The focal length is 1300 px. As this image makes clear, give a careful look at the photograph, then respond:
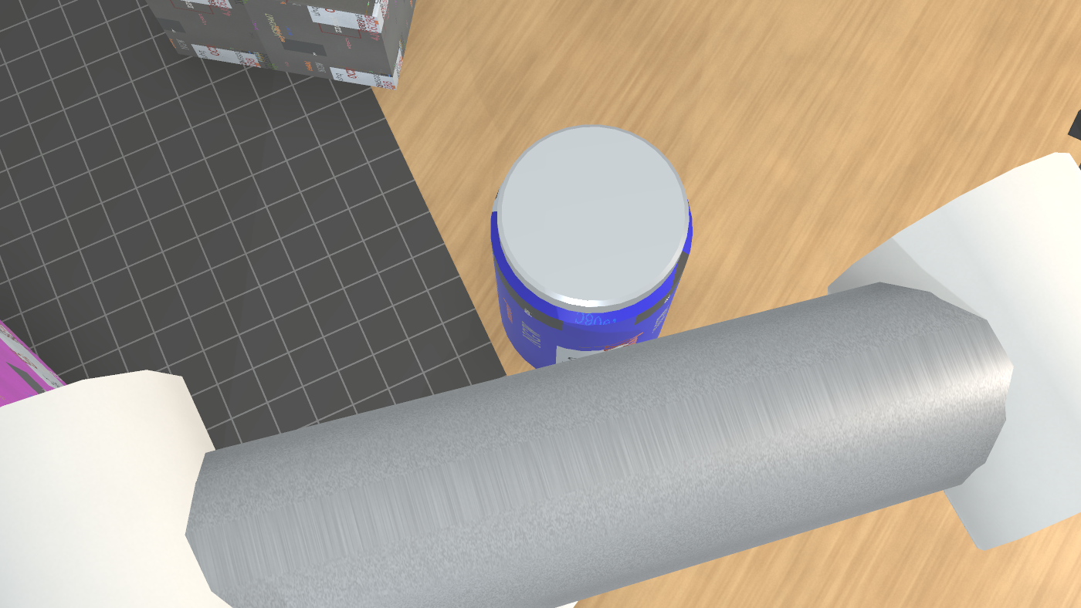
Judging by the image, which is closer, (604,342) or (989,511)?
(989,511)

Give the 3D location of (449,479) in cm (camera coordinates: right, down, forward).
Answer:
(-2.0, 3.9, 29.3)

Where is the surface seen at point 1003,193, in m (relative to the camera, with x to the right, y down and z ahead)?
(0.118, -0.028, 0.333)

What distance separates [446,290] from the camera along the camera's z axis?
69.9 cm

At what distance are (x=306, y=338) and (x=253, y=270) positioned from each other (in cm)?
4.8

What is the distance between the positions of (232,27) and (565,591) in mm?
465

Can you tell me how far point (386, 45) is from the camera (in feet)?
2.226

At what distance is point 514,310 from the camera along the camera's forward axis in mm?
598

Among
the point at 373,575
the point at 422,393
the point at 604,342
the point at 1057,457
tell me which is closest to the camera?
the point at 373,575

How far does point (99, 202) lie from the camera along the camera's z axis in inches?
28.01

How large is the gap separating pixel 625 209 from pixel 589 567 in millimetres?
266

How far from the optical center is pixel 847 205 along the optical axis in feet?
2.334

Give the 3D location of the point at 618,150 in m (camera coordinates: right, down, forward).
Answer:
(0.033, -0.065, 0.556)

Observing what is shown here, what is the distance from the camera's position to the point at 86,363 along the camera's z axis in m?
0.689

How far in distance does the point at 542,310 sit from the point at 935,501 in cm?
25.2

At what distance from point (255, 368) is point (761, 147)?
299mm

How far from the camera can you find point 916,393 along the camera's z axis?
1.048 ft

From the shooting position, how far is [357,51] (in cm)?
68.6

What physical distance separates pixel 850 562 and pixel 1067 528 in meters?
0.113

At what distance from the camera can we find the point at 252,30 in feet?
2.245

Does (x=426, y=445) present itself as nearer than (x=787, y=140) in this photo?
Yes

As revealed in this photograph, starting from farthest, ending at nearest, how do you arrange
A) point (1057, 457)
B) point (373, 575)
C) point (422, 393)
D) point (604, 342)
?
point (422, 393), point (604, 342), point (1057, 457), point (373, 575)
